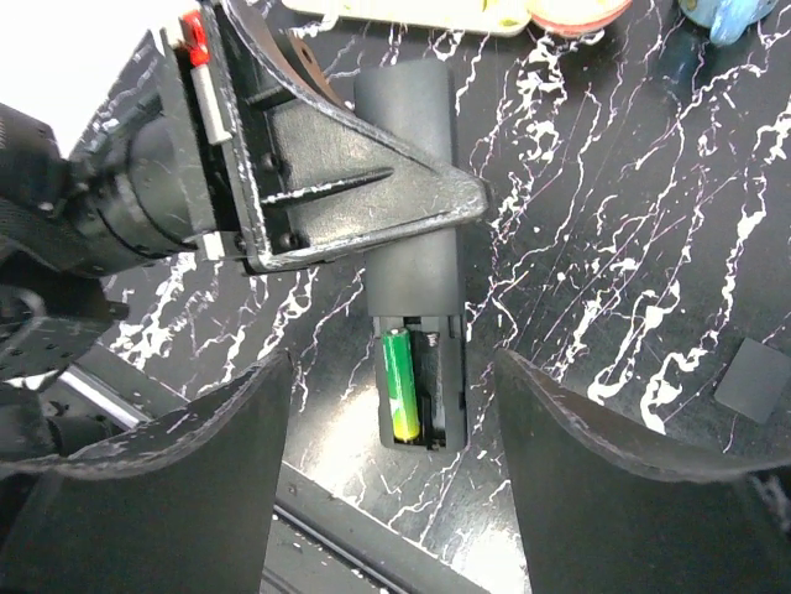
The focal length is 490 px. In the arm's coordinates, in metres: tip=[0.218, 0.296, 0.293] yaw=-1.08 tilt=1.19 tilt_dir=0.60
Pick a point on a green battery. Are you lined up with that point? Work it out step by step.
Green battery: pixel (399, 370)
Going straight down, the gripper lands at: (425, 383)
Offset right in the picture ≈ -0.008 m
Offset up in the picture ≈ 0.004 m
Picture right, in the arm's axes = (cos(yaw), sin(yaw)) = (cos(-1.08), sin(-1.08)) = (0.471, -0.882)
Picture up, in the arm's axes = (-sin(yaw), cos(yaw)) = (0.882, 0.471)
Move = offset right × picture right + offset up × picture up = -0.008 × (0.471, -0.882) + 0.004 × (0.882, 0.471) = (0.000, 0.009) m
Goal = tip + move = (0.218, 0.296) + (0.000, 0.009) = (0.218, 0.305) m
Distance to move = √(0.000² + 0.009²) = 0.009 m
Lined up (within 0.02 m)? 0.009 < 0.02, so yes
